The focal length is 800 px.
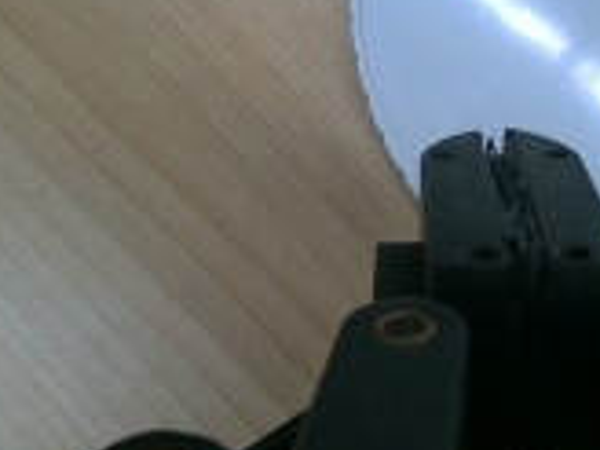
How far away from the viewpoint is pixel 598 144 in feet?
0.581

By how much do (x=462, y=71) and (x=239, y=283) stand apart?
0.079 metres

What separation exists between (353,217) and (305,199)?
0.043 ft

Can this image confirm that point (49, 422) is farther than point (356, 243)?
Yes

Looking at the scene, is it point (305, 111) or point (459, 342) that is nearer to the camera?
point (459, 342)

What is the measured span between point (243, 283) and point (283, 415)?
0.114ft

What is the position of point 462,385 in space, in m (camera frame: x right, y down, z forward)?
(0.014, 0.013, 0.065)

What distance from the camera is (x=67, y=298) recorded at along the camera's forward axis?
223 millimetres

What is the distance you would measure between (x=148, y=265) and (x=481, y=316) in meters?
0.147

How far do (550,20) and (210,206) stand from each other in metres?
0.099

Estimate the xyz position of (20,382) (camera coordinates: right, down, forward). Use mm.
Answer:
(-72, 41, 227)

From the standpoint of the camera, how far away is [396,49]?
188 mm

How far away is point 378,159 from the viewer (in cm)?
20.1

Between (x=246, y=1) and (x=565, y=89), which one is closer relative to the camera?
(x=565, y=89)

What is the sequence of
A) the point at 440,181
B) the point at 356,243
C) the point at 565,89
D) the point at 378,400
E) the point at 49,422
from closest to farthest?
1. the point at 378,400
2. the point at 440,181
3. the point at 565,89
4. the point at 356,243
5. the point at 49,422

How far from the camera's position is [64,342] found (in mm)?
224

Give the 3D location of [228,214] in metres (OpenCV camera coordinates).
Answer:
(-0.018, -0.003, 0.212)

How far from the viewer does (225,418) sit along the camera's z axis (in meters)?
0.212

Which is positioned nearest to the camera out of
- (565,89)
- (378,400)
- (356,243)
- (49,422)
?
(378,400)

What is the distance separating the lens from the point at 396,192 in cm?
20.0

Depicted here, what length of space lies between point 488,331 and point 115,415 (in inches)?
6.21

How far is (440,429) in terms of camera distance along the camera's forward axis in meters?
0.060

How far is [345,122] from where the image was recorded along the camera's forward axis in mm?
203
